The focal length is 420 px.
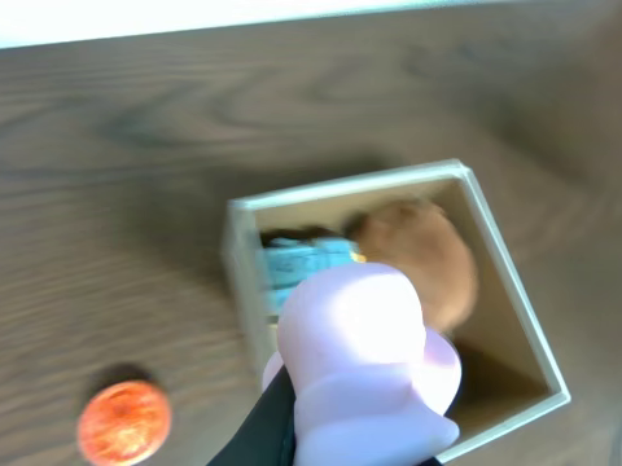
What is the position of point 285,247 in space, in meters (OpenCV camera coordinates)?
(-0.019, 0.011, 0.312)

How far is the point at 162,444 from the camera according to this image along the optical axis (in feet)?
0.992

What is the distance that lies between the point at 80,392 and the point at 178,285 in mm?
101

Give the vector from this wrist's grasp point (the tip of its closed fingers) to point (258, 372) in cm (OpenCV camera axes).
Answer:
(-4.2, 7.6, 23.6)

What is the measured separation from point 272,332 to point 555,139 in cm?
47.1

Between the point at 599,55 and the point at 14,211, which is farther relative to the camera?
the point at 599,55

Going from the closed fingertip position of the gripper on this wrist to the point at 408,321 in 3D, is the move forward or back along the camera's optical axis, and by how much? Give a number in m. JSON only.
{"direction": "back", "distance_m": 0.017}

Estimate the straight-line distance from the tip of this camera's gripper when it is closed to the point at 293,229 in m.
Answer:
0.238

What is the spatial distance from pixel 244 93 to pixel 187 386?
0.281 meters

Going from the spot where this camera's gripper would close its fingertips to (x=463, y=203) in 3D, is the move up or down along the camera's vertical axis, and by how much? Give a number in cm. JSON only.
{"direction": "up", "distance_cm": 5.7}

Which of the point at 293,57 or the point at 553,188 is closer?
the point at 293,57

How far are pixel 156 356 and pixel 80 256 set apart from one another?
99 millimetres

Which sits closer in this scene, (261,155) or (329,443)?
(329,443)

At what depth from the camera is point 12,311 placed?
308mm

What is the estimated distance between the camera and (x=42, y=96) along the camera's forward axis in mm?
372

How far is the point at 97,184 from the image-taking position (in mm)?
357

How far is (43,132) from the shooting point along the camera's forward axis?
0.361 m

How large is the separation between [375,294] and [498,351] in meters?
0.279

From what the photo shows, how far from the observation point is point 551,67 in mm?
582

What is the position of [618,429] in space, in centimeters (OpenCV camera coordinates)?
(30.4, 19.4, 40.4)

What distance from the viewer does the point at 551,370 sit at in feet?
0.931

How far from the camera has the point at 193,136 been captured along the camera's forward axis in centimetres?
39.7

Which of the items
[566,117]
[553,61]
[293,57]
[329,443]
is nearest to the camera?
[329,443]

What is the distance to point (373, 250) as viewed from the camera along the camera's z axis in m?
0.329

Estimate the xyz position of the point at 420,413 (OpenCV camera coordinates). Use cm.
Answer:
(1.8, 2.9, 6.7)

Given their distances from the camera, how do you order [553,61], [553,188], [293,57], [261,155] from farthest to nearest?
[553,61]
[553,188]
[293,57]
[261,155]

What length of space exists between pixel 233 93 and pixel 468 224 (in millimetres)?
261
